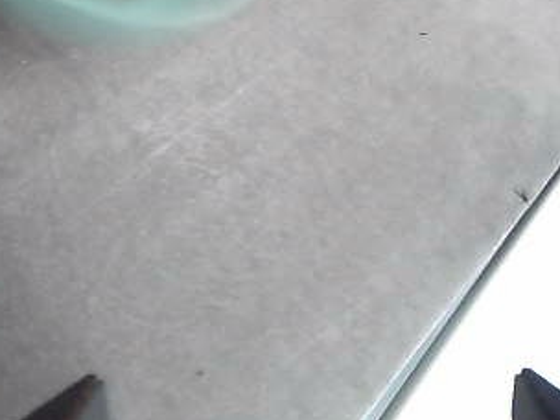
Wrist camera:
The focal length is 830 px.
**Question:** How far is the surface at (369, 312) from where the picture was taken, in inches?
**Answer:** 14.9in

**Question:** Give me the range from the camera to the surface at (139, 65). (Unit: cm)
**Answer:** 38.5cm

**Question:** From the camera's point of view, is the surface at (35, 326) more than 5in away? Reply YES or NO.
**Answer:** YES

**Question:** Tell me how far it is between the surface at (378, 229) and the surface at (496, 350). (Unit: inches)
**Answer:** 3.2in

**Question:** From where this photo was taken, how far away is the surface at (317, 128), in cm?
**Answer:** 41.0cm

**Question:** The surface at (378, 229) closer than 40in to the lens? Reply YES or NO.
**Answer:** YES

